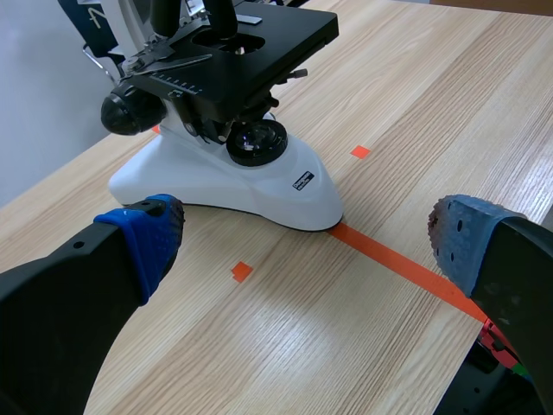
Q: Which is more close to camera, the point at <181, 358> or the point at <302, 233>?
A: the point at <181, 358>
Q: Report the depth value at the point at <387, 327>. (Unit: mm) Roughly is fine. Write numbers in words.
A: two hundred ninety-three millimetres
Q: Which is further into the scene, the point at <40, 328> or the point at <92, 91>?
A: the point at <92, 91>
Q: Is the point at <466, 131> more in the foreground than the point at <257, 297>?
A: no
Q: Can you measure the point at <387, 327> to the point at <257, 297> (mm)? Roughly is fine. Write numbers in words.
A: one hundred twenty-three millimetres
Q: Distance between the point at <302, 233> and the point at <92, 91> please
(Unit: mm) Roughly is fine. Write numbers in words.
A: one thousand three hundred sixty-one millimetres
